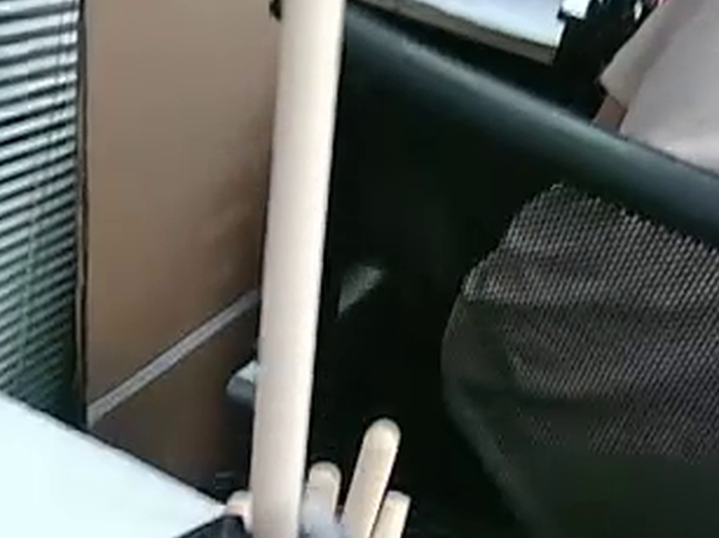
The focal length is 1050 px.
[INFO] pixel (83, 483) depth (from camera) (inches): 17.5
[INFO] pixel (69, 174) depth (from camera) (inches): 50.7
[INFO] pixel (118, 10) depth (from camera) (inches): 44.5
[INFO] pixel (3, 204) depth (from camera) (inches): 47.6
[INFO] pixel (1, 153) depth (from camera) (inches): 46.4
